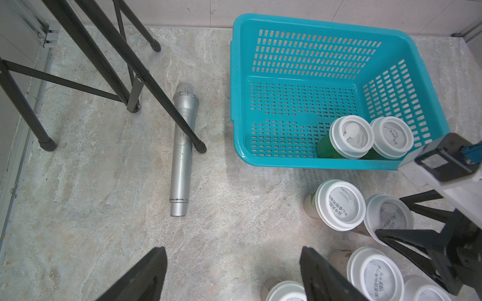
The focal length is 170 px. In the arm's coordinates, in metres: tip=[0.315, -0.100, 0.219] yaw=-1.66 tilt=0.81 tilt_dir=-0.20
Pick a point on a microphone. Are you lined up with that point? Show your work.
Microphone: at (181, 145)
Spot straight below the gripper: (220, 229)
Offset right in the image ≈ -0.074 m
Offset up in the image ≈ 0.128 m
Image right, in the arm's axes = (cos(yaw), sin(yaw)) = (cos(-1.66), sin(-1.66)) = (-0.089, -0.996)
Image up, in the arm's axes = (-sin(yaw), cos(yaw)) = (0.996, -0.089)
Move = offset right * image right + offset up * image up = -0.074 * (-0.089, -0.996) + 0.128 * (0.996, -0.089) = (0.134, 0.062) m
Goal = tip + move = (0.315, -0.100) + (0.134, 0.062) = (0.449, -0.038) m
Length of the move = sqrt(0.134^2 + 0.062^2) = 0.148 m
Lined up (within 0.02 m)? 0.148 >= 0.02, so no
